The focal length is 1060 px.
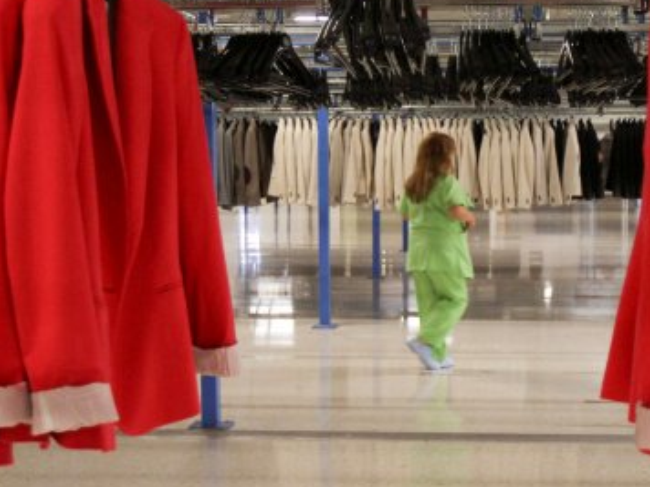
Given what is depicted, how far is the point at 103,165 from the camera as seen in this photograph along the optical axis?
215 cm

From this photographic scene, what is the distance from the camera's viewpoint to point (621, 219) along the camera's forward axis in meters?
22.8

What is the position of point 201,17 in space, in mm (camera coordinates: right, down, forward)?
(-958, -1771, 8362)

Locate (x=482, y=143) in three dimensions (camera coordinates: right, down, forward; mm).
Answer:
(1383, -881, 9188)

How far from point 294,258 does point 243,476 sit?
995cm

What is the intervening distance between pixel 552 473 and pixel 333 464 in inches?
39.5

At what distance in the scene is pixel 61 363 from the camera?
1.85 m

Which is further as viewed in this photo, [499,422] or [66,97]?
[499,422]

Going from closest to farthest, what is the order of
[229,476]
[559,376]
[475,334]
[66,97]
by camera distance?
[66,97] < [229,476] < [559,376] < [475,334]

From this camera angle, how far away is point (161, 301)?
2239mm

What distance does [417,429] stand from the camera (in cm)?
558

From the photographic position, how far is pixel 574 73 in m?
5.43

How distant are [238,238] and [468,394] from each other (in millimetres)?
12048

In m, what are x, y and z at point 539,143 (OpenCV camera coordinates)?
(1.88, -0.88, 9.14)

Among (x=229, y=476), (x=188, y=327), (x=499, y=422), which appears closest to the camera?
(x=188, y=327)

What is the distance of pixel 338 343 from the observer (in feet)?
26.6

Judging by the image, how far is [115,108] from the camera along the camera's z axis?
6.94ft

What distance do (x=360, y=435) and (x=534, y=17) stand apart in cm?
310

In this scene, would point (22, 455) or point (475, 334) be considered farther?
point (475, 334)

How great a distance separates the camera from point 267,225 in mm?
21199

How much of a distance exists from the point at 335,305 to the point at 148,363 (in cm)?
790

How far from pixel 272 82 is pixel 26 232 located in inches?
149
